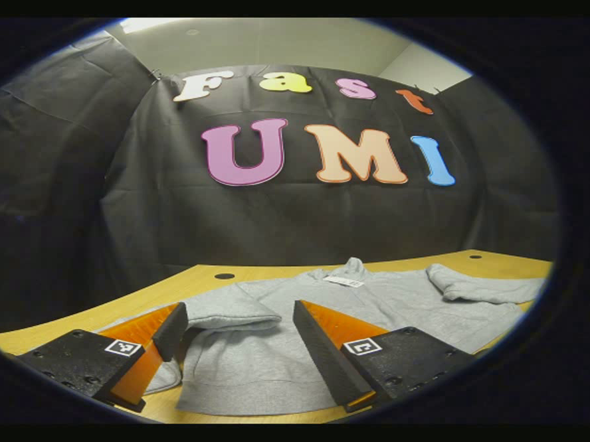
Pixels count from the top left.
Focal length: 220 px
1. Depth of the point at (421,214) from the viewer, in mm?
~686 mm
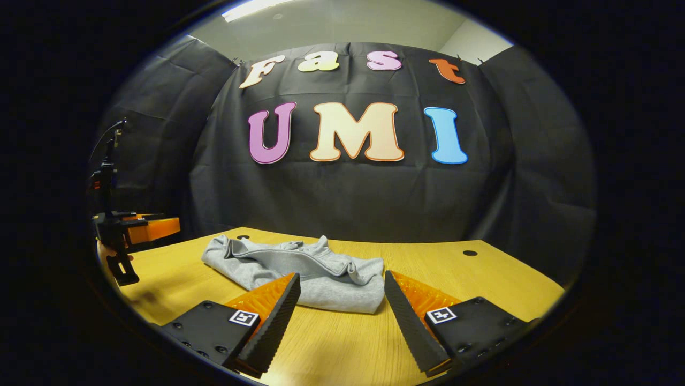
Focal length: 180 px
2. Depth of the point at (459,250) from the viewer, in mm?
~474 mm
